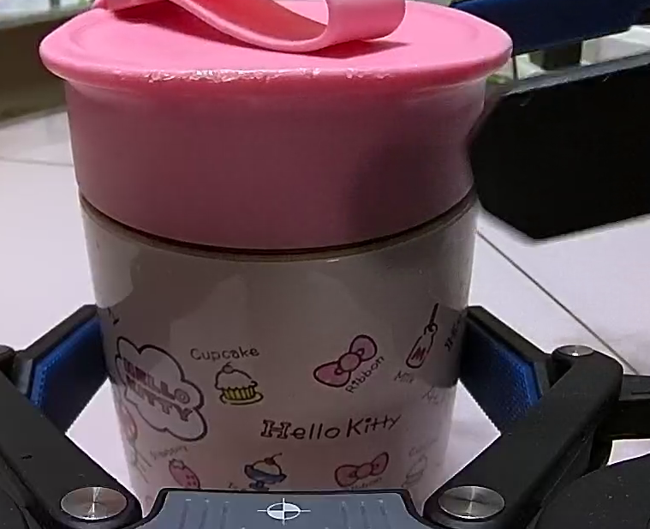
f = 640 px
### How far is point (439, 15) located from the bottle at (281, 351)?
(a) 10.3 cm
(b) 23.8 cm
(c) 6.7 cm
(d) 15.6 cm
c

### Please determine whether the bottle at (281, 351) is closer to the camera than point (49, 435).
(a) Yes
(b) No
b

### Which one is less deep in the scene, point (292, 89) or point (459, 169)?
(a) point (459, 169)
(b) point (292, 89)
b

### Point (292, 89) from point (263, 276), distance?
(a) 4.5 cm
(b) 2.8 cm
b

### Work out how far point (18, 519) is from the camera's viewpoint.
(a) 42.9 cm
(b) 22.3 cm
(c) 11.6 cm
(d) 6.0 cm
d

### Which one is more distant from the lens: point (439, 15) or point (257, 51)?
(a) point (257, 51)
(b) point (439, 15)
b

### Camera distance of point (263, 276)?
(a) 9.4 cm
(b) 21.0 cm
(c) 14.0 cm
a

